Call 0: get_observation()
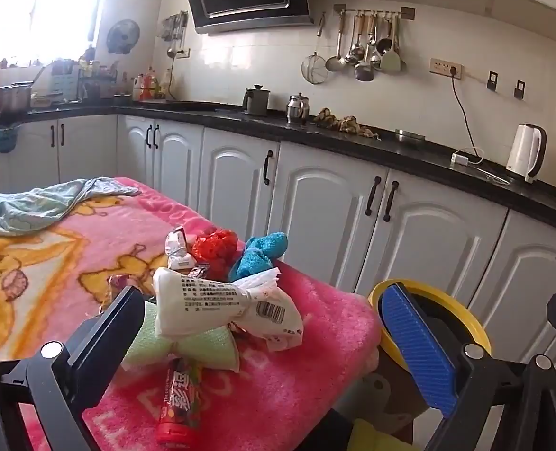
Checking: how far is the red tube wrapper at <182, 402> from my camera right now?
8.0 in.
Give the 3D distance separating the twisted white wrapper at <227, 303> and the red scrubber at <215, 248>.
6.5 in.
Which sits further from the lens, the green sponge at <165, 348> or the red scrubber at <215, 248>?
The red scrubber.
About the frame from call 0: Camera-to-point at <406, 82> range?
45.9 in.
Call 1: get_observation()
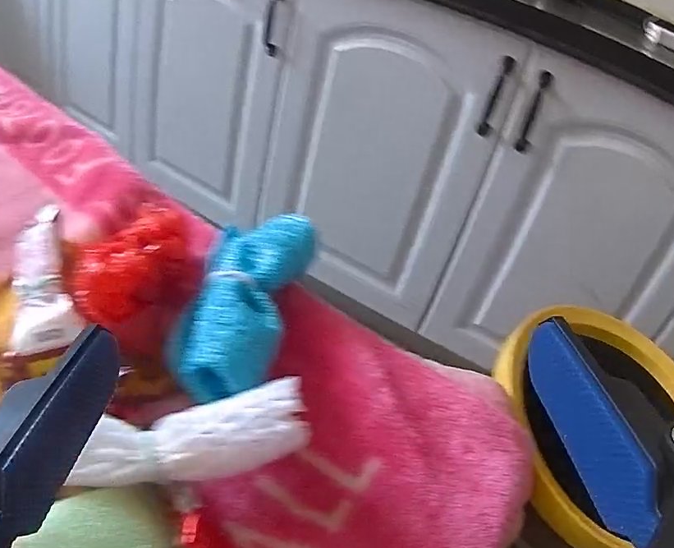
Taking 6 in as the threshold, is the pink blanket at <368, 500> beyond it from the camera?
Yes.
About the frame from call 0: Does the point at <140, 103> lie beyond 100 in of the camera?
No.
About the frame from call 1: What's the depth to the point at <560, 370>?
4.3 in.
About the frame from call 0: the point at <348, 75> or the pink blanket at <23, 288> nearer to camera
The pink blanket at <23, 288>.
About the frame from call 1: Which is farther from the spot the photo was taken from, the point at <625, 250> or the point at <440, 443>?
The point at <625, 250>.
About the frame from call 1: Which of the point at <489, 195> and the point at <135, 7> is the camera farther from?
The point at <135, 7>.
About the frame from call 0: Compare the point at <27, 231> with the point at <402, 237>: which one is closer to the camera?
The point at <27, 231>.
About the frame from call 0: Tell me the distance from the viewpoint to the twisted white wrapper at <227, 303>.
10.4 in.
